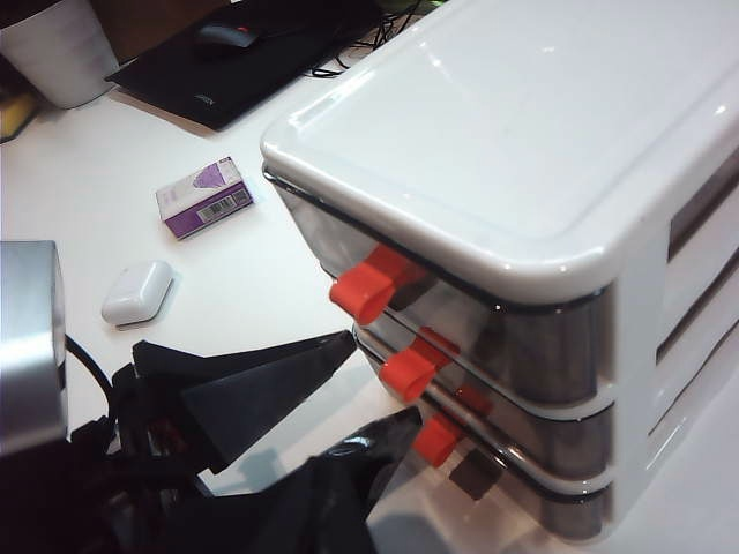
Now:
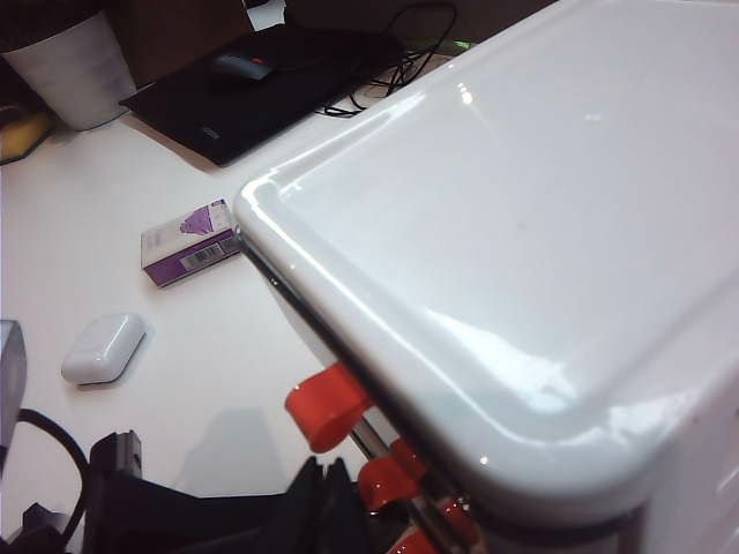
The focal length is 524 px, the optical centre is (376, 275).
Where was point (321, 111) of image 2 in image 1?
[309, 74]
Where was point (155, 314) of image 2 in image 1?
[179, 261]
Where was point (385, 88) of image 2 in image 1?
[368, 48]
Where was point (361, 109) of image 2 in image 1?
[347, 68]
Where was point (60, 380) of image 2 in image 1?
[101, 322]
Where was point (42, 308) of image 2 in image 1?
[65, 268]
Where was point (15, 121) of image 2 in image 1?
[0, 103]
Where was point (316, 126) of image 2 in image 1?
[306, 86]
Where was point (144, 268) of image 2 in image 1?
[165, 221]
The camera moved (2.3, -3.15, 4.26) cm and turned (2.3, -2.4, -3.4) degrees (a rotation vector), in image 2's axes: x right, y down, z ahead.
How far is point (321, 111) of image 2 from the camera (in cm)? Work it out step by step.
Match in image 1: (309, 74)
Lens distortion: small
Corrected for the turn = (309, 74) rotated by (-2.3, 2.4, 3.4) degrees = (343, 96)
Parallax in x = 343 − 321 = 22 px
Pixels from centre = 343 − 376 = -33 px
Depth = (focal length × move right − pixels from centre × move ahead) ÷ parallax = (524 × 2.3 − (-33) × 4.26) ÷ 22 = (1205.2 − (-140.58)) ÷ 22 = 1345.78 ÷ 22 = 61.2 cm
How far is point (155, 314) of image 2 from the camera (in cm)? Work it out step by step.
Match in image 1: (179, 261)
Lens distortion: small
Corrected for the turn = (179, 261) rotated by (-2.3, 2.4, 3.4) degrees = (204, 271)
Parallax in x = 204 − 155 = 49 px
Pixels from centre = 204 − 376 = -172 px
Depth = (focal length × move right − pixels from centre × move ahead) ÷ parallax = (524 × 2.3 − (-172) × 4.26) ÷ 49 = (1205.2 − (-732.72)) ÷ 49 = 1937.92 ÷ 49 = 39.5 cm
